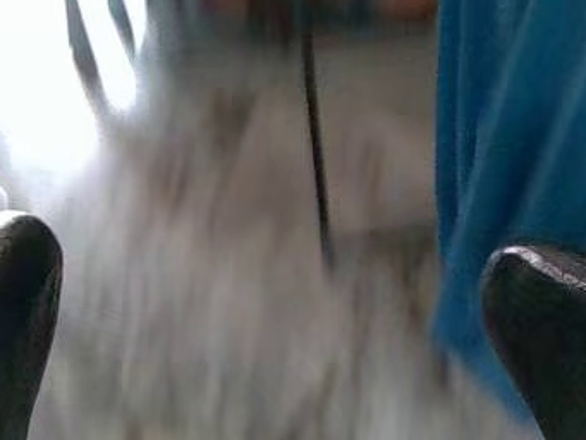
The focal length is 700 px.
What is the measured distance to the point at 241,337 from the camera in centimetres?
102.7

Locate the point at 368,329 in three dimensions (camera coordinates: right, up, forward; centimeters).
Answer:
(10.9, -15.8, 102.1)

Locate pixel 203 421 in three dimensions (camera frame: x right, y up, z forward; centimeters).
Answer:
(-12.0, -27.1, 92.6)

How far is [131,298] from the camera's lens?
3.619 feet

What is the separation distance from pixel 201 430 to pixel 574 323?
889mm

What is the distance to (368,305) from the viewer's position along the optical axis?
1054 mm

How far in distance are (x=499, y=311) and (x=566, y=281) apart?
0.02 m

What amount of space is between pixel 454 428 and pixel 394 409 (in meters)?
0.08

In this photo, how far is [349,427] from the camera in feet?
2.98

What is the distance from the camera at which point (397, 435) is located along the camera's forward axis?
896mm

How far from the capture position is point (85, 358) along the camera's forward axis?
101.7cm

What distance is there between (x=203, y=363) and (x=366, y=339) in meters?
0.24

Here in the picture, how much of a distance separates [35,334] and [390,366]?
92.0 centimetres

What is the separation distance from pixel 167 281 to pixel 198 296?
6.7 cm

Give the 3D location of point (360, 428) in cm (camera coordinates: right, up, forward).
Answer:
(8.6, -27.0, 90.6)

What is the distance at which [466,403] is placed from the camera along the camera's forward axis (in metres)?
0.92

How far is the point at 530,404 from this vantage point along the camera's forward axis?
9.4 centimetres

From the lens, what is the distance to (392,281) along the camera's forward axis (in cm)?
108.6
